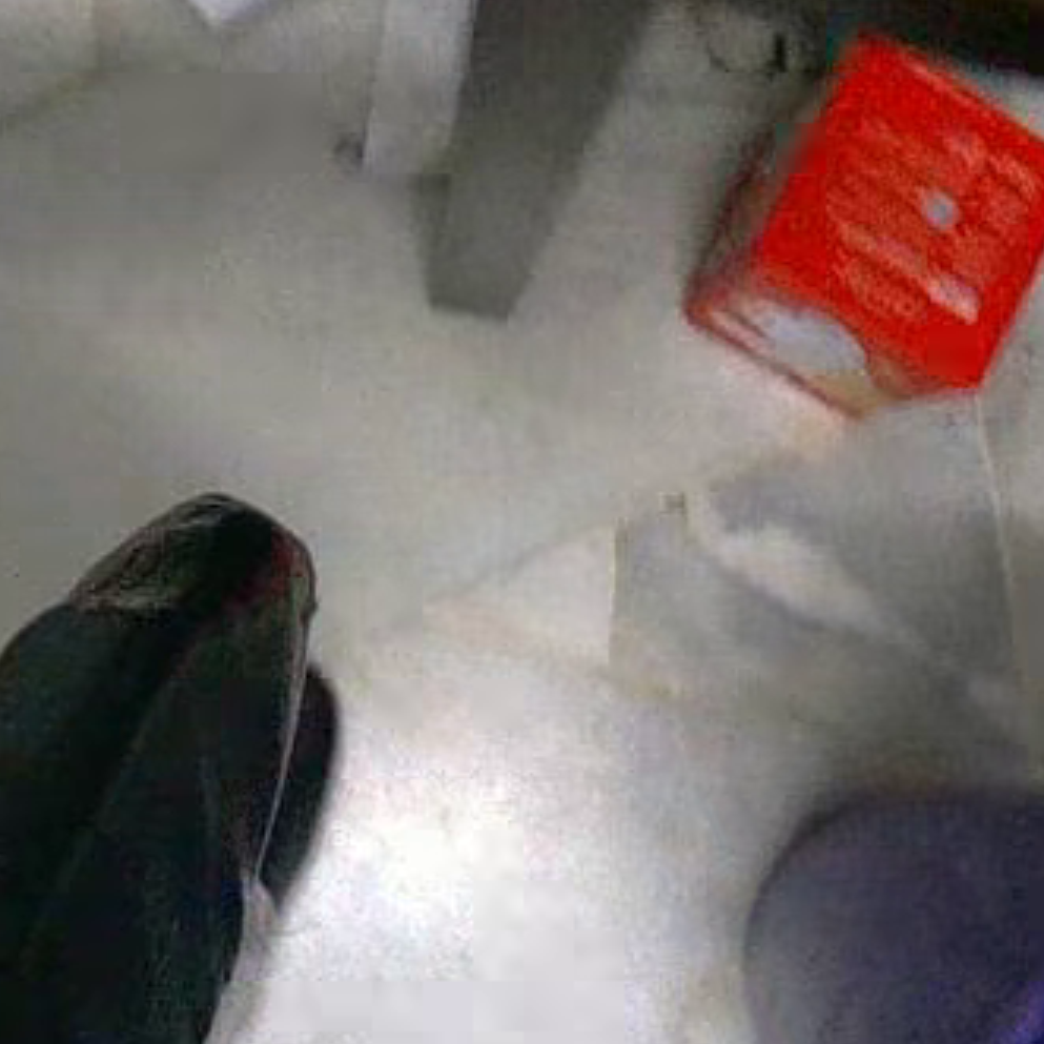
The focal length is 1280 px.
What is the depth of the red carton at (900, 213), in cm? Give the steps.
Physical span ≈ 15.3 cm
Edges: (802, 383), (972, 91)
Apparent span = √((972 - 802)² + (383 - 91)²) = 338 px
Depth = focal length × physical span / apparent span = 1280 × 15.3 / 338 = 57.9 cm
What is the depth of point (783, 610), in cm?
64.4
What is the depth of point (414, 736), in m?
0.614
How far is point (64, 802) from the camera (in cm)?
6.3
